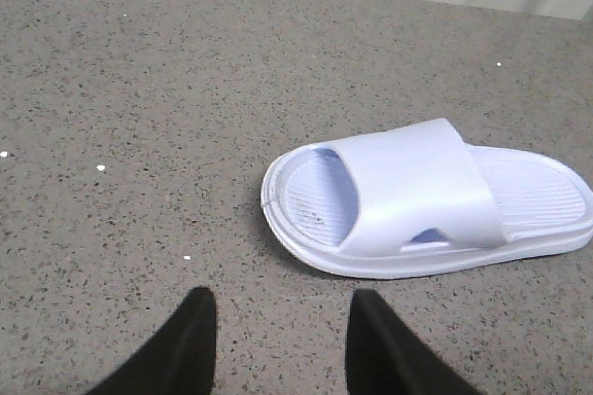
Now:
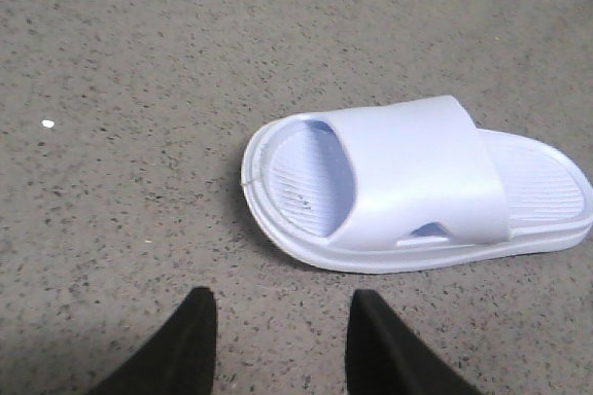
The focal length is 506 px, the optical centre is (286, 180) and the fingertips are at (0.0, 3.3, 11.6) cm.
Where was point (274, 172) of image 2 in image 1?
[289, 194]
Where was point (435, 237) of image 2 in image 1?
[437, 242]
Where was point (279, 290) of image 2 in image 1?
[300, 295]
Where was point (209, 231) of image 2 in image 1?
[238, 248]
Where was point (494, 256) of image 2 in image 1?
[501, 260]
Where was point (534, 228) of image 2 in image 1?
[535, 232]
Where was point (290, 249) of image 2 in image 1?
[306, 258]
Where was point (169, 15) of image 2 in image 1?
[196, 71]
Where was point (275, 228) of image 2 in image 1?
[291, 241]
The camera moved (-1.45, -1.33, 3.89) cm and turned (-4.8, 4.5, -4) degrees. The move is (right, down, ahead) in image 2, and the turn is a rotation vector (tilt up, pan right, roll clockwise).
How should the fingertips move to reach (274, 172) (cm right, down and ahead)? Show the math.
Same point in image 1: (289, 194)
Lens distortion: small
Without the rotation = (289, 194) rotated by (4.8, -4.5, 4) degrees = (250, 150)
Disparity in x = 250 - 274 = -24 px
Pixels from centre = 250 - 286 = -36 px
Depth = (focal length * move right - pixels from centre * move ahead) / disparity = (506 * (-1.45) - (-36) * 3.89) / (-24) = (-733.7 - (-140.04)) / (-24) = -593.66 / (-24) = 24.7 cm
Right of the camera = (x - centre x) * depth / focal length = (274 - 286) * 24.7 / 506 = -0.6 cm
Down from the camera = (y - centre y) * depth / focal length = (172 - 180) * 24.7 / 506 = -0.4 cm
From the fingertips = (right, down, depth) - fingertips = (-0.6, -0.4, 24.7) - (0.0, 3.3, 11.6) = (-0.6, -3.7, 13.1) cm
Between the fingers? no
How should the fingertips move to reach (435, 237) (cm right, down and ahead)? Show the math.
Same point in image 1: (437, 242)
Lens distortion: small
Without the rotation = (437, 242) rotated by (4.8, -4.5, 4) degrees = (391, 207)
Disparity in x = 391 - 435 = -44 px
Pixels from centre = 391 - 286 = 105 px
Depth = (focal length * move right - pixels from centre * move ahead) / disparity = (506 * (-1.45) - 105 * 3.89) / (-44) = (-733.7 - 408.45) / (-44) = -1142.15 / (-44) = 26.0 cm
Right of the camera = (x - centre x) * depth / focal length = (435 - 286) * 26.0 / 506 = 7.7 cm
Down from the camera = (y - centre y) * depth / focal length = (237 - 180) * 26.0 / 506 = 2.9 cm
From the fingertips = (right, down, depth) - fingertips = (7.7, 2.9, 26.0) - (0.0, 3.3, 11.6) = (7.7, -0.4, 14.4) cm
Between the fingers? no
